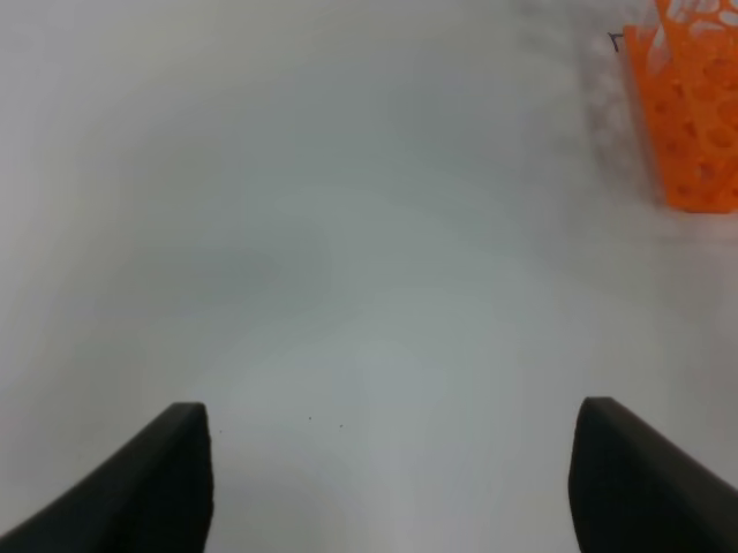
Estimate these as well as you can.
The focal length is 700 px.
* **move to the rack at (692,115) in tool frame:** right by 7.3 inches, up by 0.1 inches, forward by 12.5 inches
